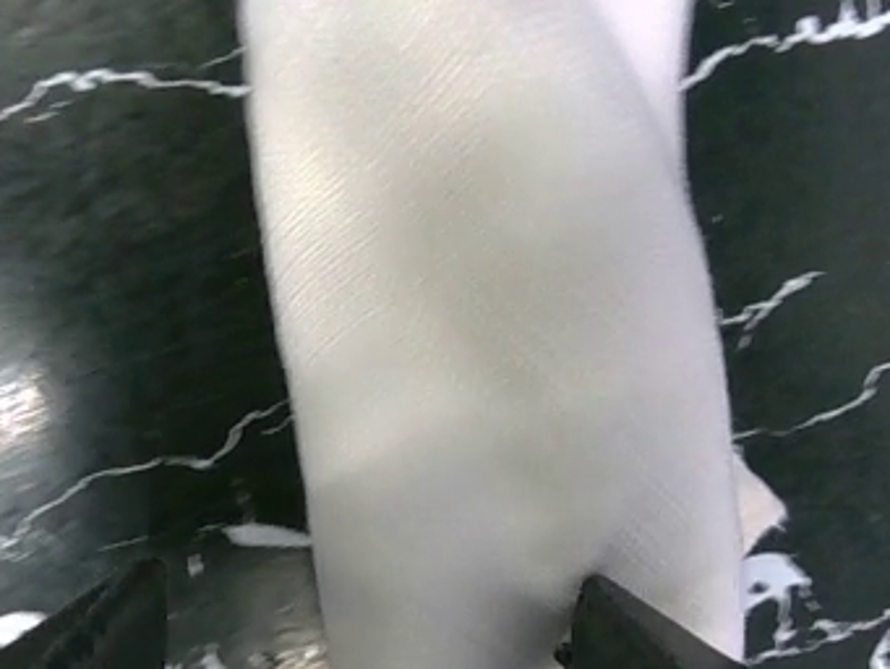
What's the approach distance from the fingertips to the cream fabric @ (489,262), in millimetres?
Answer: 31 mm
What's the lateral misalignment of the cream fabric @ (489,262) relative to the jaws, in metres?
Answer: right by 0.019 m
